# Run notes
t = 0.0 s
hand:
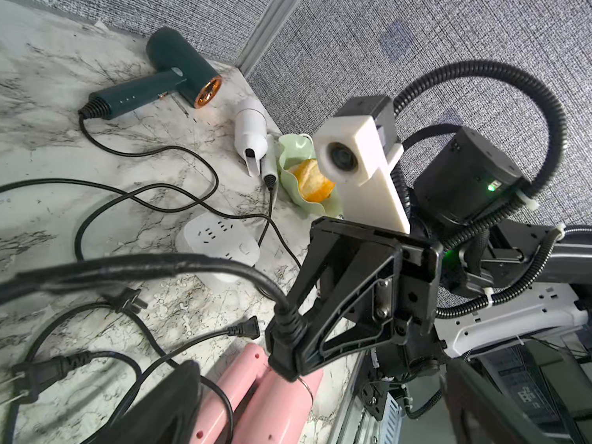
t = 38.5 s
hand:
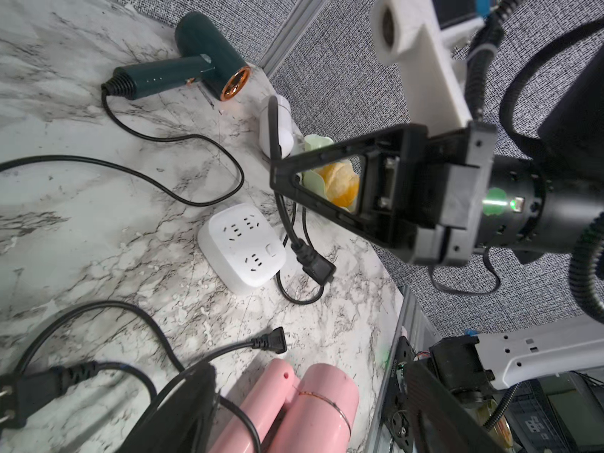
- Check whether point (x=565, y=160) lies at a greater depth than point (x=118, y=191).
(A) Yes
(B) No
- B
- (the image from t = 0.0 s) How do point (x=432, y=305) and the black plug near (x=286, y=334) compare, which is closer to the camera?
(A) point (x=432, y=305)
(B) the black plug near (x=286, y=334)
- B
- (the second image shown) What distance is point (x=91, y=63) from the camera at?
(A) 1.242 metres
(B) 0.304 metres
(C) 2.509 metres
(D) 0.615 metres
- B
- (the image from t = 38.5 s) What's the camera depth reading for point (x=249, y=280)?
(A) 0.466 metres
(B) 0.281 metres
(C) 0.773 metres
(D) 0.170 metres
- B
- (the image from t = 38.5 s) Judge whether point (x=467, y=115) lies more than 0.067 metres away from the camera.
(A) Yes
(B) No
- A
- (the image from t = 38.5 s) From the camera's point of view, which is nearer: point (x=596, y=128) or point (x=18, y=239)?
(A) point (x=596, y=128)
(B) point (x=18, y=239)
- A
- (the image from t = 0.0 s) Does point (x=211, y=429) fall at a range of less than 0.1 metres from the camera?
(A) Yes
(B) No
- B
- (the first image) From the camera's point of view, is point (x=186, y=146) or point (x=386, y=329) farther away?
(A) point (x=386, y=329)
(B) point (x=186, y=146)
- B
